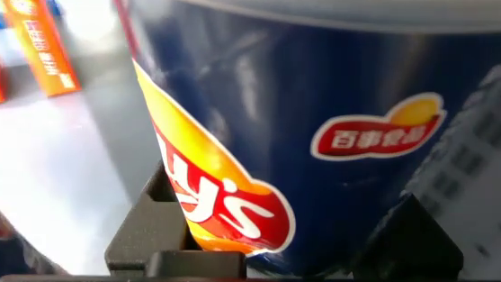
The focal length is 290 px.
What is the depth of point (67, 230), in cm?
29.0
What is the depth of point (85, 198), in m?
0.32
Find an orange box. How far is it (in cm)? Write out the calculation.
Location: (28, 15)
Edges: (15, 32), (51, 16)
Size in pixels = √((51 - 15)² + (32 - 16)²) = 39 px
Real size ≈ 4.7 cm
Distance = focal length × real size / size in pixels = 290 × 4.7 / 39 = 34.9 cm
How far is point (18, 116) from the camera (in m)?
0.41
